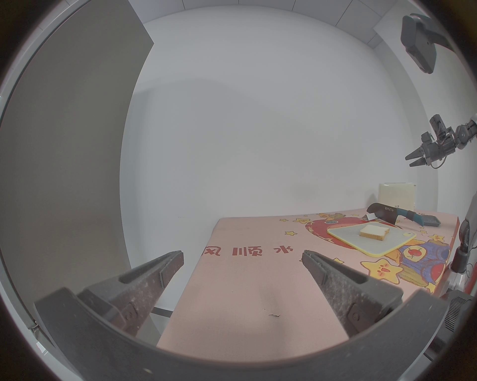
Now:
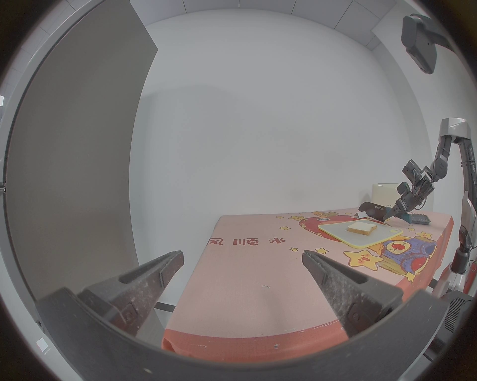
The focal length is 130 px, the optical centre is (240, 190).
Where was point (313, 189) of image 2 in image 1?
[318, 189]
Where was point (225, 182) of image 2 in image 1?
[225, 182]
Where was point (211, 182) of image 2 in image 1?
[209, 182]
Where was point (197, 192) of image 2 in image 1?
[194, 192]
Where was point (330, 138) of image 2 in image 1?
[335, 135]
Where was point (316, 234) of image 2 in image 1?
[327, 240]
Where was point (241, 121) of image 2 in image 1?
[241, 116]
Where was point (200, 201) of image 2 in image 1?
[197, 202]
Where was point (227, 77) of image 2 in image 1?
[226, 71]
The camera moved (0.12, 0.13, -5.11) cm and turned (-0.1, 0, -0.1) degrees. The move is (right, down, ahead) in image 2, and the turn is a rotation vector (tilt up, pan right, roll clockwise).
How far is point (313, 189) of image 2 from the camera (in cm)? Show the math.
In image 1: (318, 189)
Lens distortion: too large to triangulate
Depth ≈ 67.7 cm
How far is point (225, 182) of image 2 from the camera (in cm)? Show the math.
In image 1: (225, 182)
Lens distortion: small
Without the rotation = (225, 182) rotated by (0.1, 0, 0.1) degrees = (225, 182)
Parallax in x = 225 − 225 = 0 px, too small to triangulate
Depth ≈ 65.5 cm
